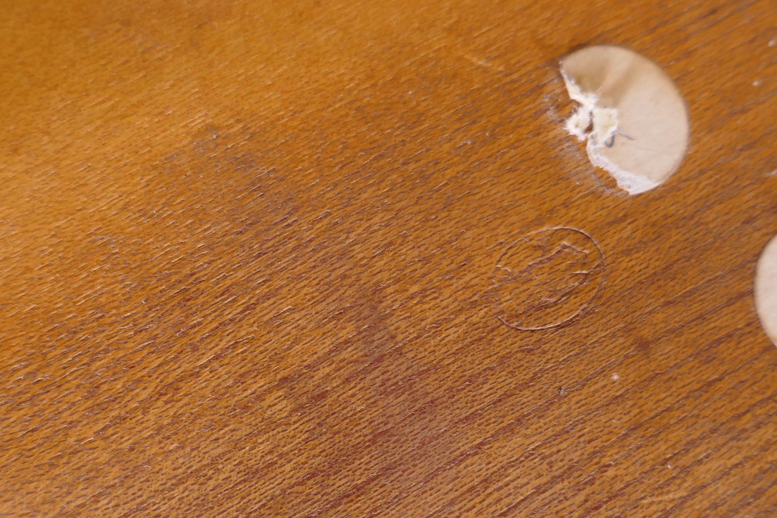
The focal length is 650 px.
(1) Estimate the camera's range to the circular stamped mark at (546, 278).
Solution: 80 mm.
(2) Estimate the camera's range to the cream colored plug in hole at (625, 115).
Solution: 80 mm.
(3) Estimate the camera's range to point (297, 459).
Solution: 80 mm.
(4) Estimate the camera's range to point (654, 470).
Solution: 79 mm.
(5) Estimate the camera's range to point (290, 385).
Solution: 81 mm.
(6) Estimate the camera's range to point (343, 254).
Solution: 82 mm.
